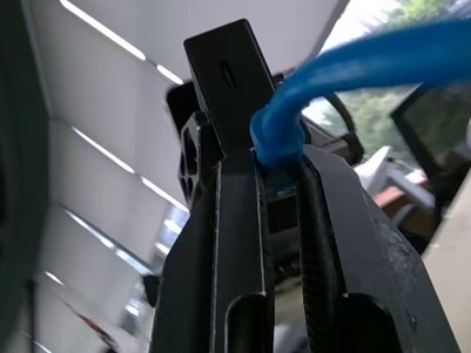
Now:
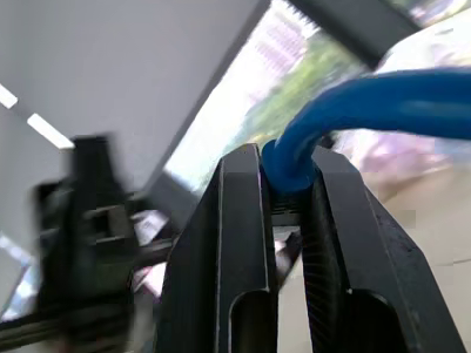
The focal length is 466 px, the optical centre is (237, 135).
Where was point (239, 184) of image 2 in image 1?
on the gripper
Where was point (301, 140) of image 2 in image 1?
on the gripper
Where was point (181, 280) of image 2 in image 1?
on the gripper
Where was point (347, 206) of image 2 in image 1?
on the gripper
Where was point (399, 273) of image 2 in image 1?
on the gripper
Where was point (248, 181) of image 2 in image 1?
on the gripper
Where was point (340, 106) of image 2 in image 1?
on the gripper
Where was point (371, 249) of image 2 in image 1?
on the gripper
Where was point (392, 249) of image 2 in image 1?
on the gripper
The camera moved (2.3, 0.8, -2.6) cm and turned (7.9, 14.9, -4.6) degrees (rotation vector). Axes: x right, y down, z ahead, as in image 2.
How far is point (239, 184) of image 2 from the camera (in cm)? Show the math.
Same point in image 1: it moves with the camera, so can't triangulate
Depth by eye ≈ 7.7 cm
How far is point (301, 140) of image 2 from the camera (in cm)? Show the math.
Same point in image 1: it moves with the camera, so can't triangulate
Depth by eye ≈ 6.8 cm
